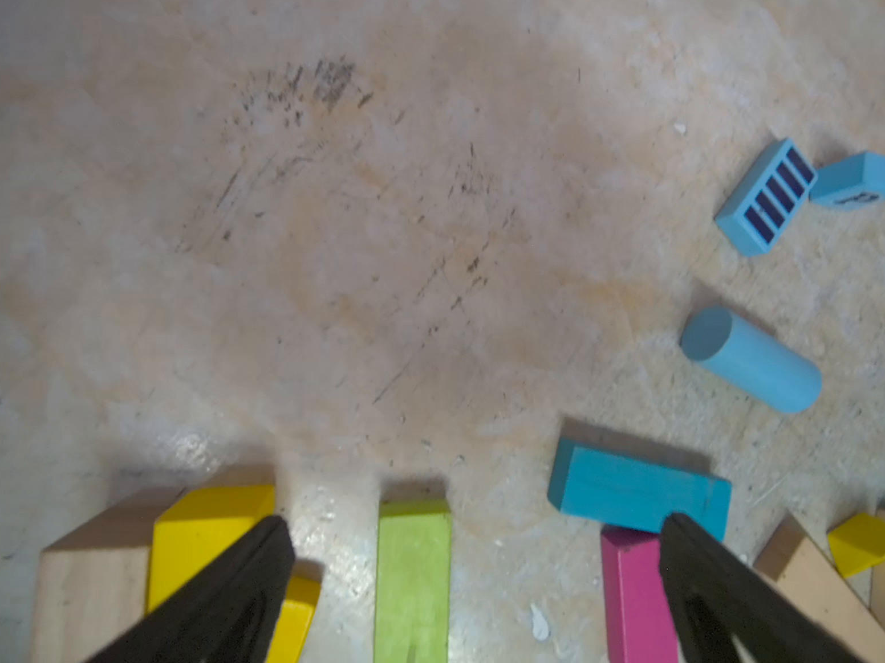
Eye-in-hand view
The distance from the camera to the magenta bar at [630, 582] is 17.5 centimetres.
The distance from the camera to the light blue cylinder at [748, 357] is 18.0 centimetres.
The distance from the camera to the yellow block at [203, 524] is 12.5 centimetres.
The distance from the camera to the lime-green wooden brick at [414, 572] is 15.4 centimetres.
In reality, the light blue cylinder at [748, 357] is 2.8 centimetres wide.
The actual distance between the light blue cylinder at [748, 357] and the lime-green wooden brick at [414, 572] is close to 17.3 centimetres.
